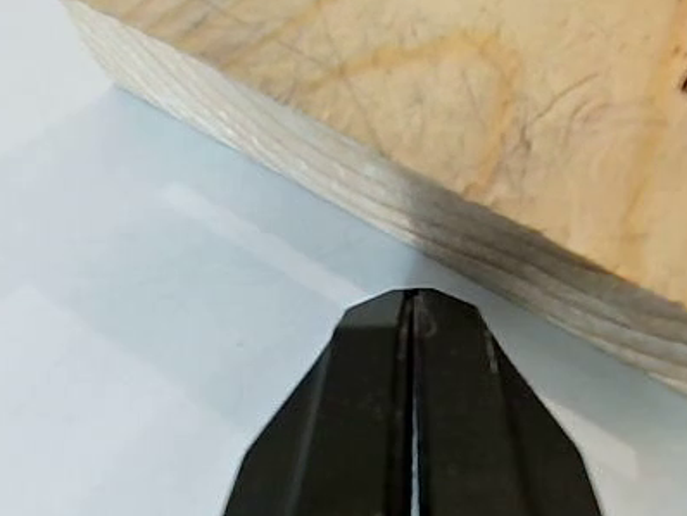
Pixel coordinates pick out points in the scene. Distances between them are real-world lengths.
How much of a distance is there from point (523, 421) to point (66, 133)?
12.9 centimetres

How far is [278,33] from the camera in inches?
4.01

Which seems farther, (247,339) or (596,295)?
(247,339)

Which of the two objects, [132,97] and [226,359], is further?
[132,97]

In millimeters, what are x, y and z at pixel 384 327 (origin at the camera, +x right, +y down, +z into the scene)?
(6, 10, 74)

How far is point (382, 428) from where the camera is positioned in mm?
62

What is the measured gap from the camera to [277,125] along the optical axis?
0.103 meters

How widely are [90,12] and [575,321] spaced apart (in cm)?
11.9

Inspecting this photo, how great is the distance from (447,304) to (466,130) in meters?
0.029

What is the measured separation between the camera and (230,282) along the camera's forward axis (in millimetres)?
114

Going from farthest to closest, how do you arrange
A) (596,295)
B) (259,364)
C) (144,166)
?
(144,166) → (259,364) → (596,295)

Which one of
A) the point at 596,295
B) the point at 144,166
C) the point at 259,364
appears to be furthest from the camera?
the point at 144,166

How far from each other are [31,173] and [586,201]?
0.411 ft

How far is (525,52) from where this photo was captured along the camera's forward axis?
0.289 ft

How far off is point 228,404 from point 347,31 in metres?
0.073

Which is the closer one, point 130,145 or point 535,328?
point 535,328

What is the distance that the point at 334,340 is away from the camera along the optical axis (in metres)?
0.073

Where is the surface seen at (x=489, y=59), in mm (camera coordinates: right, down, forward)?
(25, -34, 89)

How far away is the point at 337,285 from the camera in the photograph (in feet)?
0.359

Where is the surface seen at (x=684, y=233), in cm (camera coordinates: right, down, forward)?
(4.8, -0.3, 6.9)

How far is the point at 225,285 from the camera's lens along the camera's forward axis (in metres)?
0.113

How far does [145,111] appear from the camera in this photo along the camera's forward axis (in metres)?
0.141

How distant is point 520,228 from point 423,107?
27mm
